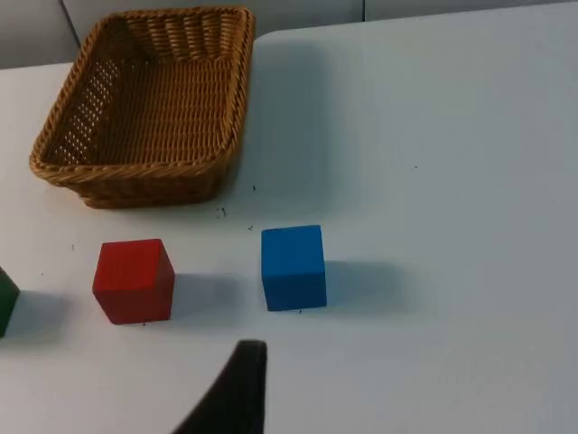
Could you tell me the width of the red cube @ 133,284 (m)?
About 0.071 m.
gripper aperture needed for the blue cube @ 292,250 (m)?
0.049 m wide.
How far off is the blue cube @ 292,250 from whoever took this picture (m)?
Maybe 0.441 m.
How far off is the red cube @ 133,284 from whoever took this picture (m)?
The red cube @ 133,284 sits about 0.433 m away.
